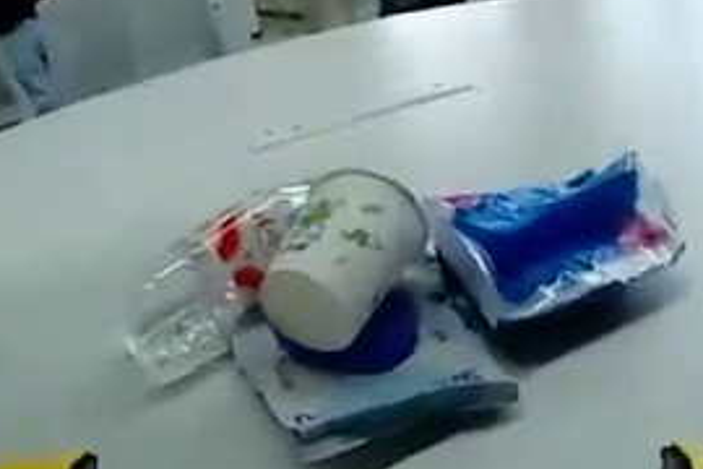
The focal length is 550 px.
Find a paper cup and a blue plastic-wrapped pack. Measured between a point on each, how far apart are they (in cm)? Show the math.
Paper cup: at (358, 233), depth ~ 26.8 cm
Blue plastic-wrapped pack: at (537, 248), depth ~ 28.7 cm
Gap in the image plane ~ 9.7 cm
Depth gap = 28.7 - 26.8 = 1.9 cm
Distance = sqrt(gap in the image plane**2 + depth gap**2) = sqrt(9.7**2 + 1.9**2) = 9.9 cm
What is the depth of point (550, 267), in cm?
28.1
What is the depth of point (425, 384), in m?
0.249
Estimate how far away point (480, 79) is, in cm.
69.5
